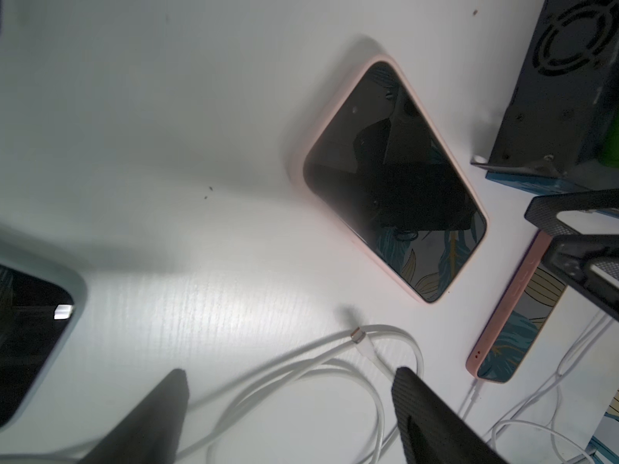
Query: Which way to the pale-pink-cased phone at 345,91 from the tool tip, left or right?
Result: right
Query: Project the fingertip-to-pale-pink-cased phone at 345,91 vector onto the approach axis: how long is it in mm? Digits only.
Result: 84
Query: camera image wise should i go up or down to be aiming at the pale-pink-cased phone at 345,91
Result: up
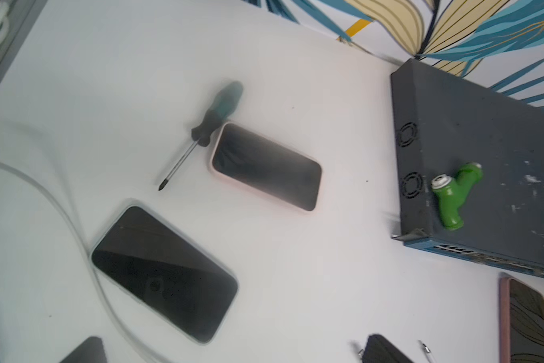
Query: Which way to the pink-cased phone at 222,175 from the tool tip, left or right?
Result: left
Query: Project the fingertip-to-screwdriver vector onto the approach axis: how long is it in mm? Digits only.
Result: 291
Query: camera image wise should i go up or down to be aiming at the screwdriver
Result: up
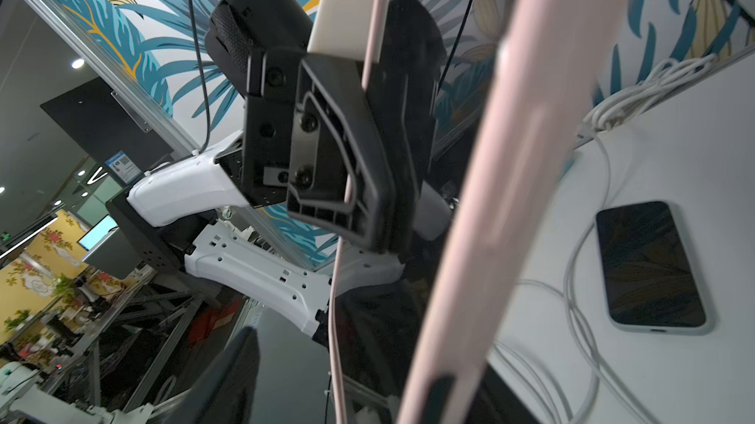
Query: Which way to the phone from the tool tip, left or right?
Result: right
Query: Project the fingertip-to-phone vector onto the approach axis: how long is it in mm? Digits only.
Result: 175
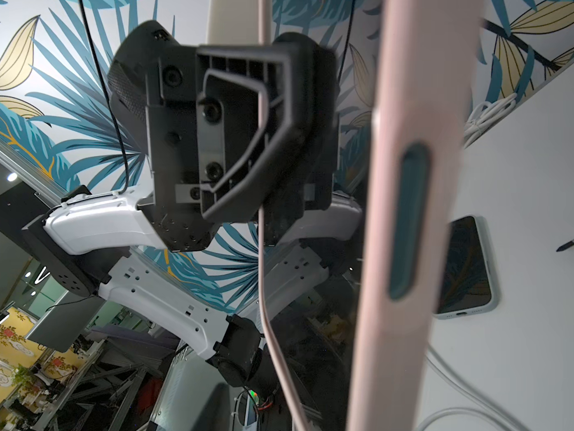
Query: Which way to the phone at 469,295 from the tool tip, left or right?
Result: right
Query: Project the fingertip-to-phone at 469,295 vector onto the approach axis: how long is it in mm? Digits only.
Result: 216
